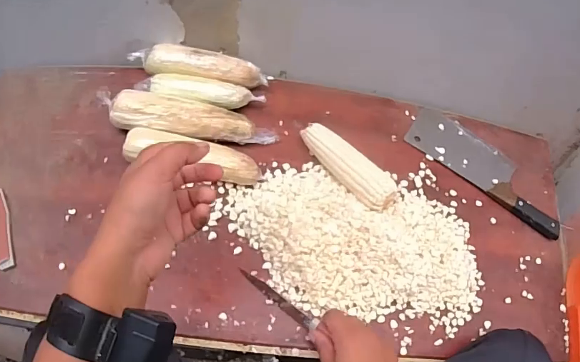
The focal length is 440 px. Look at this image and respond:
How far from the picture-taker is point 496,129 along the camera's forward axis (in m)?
0.69

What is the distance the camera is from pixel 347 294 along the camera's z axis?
52.5cm

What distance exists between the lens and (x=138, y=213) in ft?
0.92

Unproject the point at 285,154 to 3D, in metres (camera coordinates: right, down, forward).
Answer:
(-0.006, -0.037, 0.610)

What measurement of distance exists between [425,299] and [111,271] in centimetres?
41.1

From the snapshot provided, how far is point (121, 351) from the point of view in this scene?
0.25 metres

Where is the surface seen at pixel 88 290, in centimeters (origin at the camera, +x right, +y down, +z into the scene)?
(-13.3, 6.5, 25.9)

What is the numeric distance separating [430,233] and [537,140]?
322 mm

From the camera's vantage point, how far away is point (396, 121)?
662 millimetres

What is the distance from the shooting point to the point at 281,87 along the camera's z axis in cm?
66.6

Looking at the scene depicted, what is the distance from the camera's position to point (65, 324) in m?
0.25

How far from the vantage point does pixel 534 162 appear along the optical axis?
2.204ft

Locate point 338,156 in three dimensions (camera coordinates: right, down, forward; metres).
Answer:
(0.063, -0.032, 0.570)

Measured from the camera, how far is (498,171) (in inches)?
25.42

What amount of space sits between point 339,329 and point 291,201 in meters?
0.18
